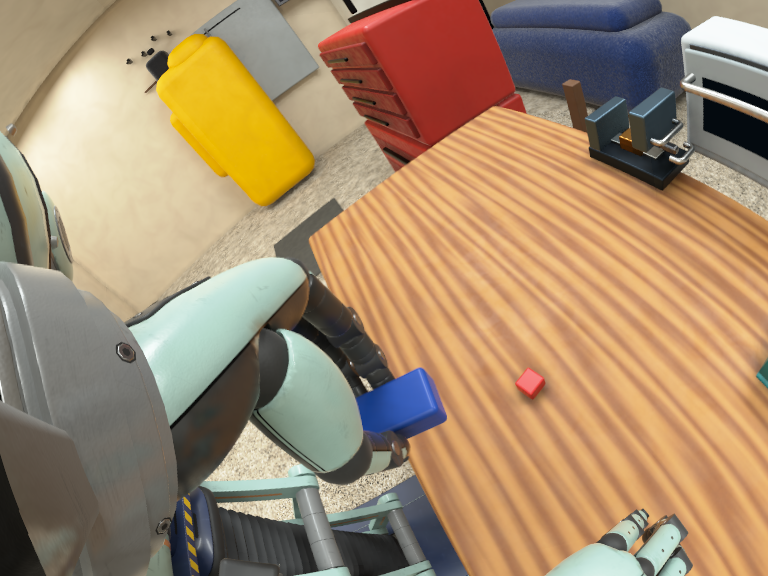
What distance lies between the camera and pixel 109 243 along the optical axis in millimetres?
3493

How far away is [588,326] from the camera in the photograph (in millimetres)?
442

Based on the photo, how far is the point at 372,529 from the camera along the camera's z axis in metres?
0.923

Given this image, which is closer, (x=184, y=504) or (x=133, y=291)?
(x=184, y=504)

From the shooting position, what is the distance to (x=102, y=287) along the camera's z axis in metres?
3.671

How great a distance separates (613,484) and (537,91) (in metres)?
3.163

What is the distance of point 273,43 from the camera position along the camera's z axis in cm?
297.8

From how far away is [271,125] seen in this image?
124.17 inches

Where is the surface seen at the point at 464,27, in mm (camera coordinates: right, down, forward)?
(342, -1105, 1191)

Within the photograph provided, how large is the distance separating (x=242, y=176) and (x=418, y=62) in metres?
2.659

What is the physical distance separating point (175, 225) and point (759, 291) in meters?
4.714

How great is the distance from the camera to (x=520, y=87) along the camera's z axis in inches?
105.28

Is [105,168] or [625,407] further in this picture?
[105,168]

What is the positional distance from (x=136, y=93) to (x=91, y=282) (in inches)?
96.19

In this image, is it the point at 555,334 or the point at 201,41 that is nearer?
the point at 555,334

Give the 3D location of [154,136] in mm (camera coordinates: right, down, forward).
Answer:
(-2555, -1687, 3110)

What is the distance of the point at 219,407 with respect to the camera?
0.062 m

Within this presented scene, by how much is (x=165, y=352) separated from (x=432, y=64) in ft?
5.047

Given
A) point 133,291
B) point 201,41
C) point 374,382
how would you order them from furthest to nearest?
point 133,291, point 201,41, point 374,382

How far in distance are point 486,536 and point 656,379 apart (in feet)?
0.947

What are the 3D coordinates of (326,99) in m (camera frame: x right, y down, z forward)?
(-0.665, -2.180, 3.657)

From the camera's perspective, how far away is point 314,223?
2.909m

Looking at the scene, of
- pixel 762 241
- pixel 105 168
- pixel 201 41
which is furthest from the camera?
pixel 105 168
